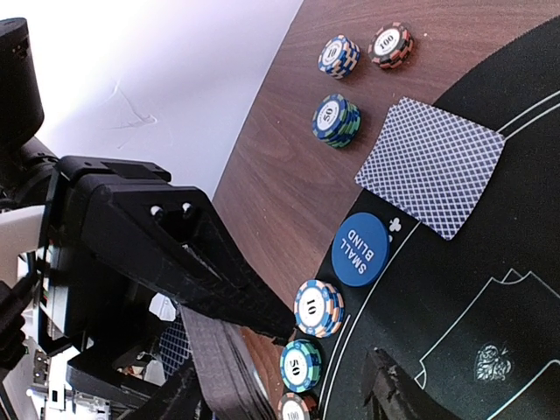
Of point (533, 178) and point (315, 73), the camera is farther from point (315, 73).
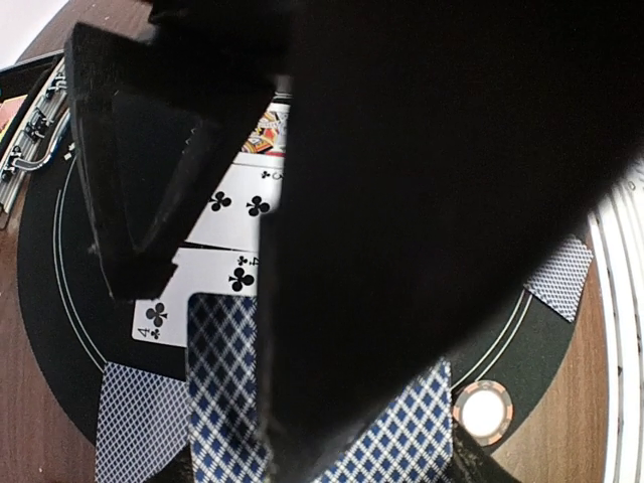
Of point (108, 190) and point (240, 199), the camera is farther from point (240, 199).
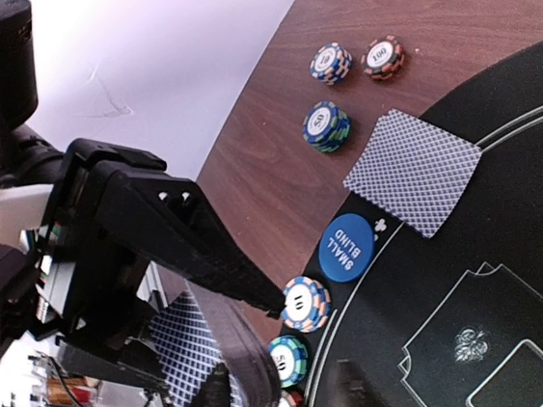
Of point (290, 209) and point (464, 188), the camera is farther from point (290, 209).
